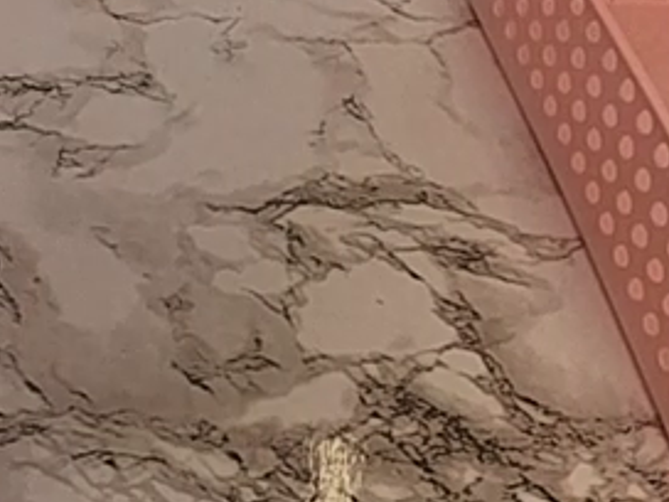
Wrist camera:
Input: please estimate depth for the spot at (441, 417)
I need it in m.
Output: 0.286 m.
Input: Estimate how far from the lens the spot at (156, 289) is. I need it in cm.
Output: 28.7 cm.
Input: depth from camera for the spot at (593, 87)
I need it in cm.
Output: 30.7 cm.
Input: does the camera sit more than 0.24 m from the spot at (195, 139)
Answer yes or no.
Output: Yes.
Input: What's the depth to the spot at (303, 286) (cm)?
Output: 30.0 cm.
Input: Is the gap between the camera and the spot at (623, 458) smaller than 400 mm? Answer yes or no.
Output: Yes.
